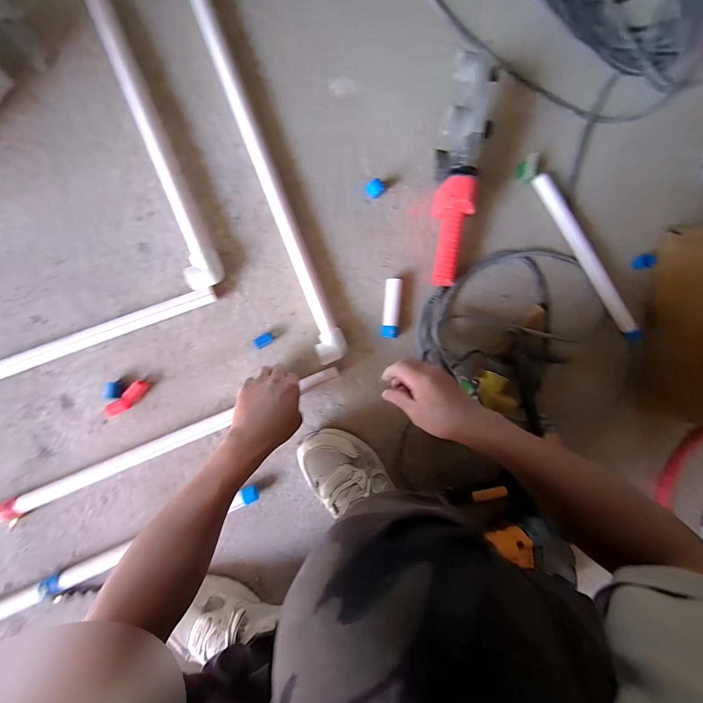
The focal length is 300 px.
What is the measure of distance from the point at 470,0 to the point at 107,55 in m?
0.591

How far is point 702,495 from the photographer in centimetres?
68.5

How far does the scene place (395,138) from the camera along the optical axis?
53.0cm

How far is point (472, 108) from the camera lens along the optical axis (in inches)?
17.67

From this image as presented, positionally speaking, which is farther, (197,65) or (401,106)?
(401,106)

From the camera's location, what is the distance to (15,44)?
43.9 centimetres

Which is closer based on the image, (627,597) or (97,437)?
(627,597)

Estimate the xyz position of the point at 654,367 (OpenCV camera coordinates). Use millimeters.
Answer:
(608, 32, 605)

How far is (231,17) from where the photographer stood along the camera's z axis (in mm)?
468

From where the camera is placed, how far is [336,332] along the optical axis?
496 mm

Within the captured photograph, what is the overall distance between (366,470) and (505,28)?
784 millimetres

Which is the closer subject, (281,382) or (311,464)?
(281,382)

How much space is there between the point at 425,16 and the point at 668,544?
30.73 inches

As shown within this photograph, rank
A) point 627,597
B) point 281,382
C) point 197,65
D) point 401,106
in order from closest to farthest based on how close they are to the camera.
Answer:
point 627,597 < point 281,382 < point 197,65 < point 401,106

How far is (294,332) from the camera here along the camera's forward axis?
519mm

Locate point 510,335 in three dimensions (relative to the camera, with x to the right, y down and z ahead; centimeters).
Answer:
(28.7, -2.9, 54.4)

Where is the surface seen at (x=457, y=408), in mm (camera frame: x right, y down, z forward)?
(134, 71, 381)

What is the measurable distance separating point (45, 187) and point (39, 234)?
0.069 metres

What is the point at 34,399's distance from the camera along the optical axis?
466mm

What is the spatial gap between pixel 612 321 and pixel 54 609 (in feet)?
3.612

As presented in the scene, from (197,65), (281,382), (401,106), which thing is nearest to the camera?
(281,382)

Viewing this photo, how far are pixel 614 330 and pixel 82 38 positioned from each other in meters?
1.037

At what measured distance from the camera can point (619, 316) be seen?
594mm
